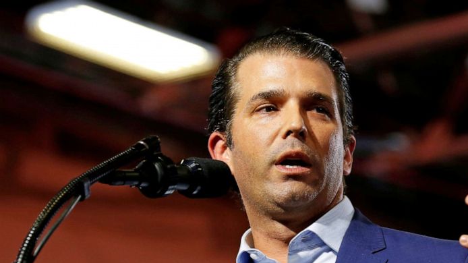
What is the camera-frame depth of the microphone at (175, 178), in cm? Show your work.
Opposite edges: (98, 181), (235, 181)
True size across the line of sight ≈ 19.0 cm
Apparent size = 235 − 98 = 137 px
Focal length ≈ 1900 px
Depth = focal length × true size / apparent size = 1900 × 19.0 / 137 = 263.5 cm
